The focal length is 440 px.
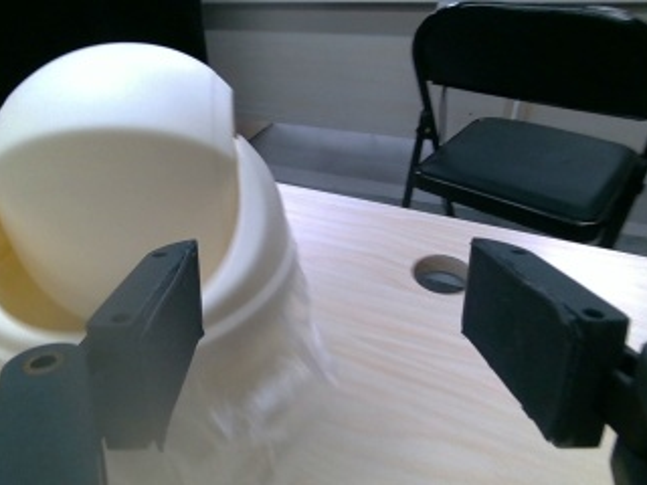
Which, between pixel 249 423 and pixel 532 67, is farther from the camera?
pixel 532 67

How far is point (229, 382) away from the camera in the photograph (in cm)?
15.9

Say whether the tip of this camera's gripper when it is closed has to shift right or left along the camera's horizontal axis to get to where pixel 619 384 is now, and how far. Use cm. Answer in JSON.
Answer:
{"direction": "right", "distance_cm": 4.3}

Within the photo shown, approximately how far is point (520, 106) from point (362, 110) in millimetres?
506

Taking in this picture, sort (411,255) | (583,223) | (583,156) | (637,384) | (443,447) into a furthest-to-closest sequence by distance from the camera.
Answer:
(583,156)
(583,223)
(411,255)
(443,447)
(637,384)

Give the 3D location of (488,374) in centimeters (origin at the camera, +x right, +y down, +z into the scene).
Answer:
(10.5, 8.5, 28.9)

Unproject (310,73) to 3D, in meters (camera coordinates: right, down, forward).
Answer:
(-0.049, -0.601, 1.560)

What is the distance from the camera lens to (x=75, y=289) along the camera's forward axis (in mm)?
166

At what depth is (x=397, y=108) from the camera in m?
1.50

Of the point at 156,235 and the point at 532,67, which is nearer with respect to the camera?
the point at 156,235

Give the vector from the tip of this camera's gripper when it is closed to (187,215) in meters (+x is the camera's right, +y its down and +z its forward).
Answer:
(-0.052, -0.016, 0.046)

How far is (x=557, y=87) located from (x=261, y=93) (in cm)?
116.0

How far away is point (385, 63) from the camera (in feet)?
4.70

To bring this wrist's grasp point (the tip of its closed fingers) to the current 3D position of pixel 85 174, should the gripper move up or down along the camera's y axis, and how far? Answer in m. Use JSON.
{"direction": "up", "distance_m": 0.030}

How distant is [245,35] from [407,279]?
1491 millimetres

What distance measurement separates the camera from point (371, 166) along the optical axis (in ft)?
5.90

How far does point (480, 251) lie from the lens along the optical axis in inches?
3.80

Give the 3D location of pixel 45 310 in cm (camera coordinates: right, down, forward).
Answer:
(-10.8, 2.6, 16.3)

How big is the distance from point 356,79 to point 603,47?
0.93 meters

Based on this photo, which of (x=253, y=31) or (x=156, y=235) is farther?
(x=253, y=31)

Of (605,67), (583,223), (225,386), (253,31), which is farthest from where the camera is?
(253,31)

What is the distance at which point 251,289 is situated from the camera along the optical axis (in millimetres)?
157

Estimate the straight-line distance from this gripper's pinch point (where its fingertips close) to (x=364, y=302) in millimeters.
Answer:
237

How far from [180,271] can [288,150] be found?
1959 mm

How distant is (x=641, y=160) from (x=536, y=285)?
0.88m

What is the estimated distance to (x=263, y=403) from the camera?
0.17 metres

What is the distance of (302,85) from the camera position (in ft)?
5.24
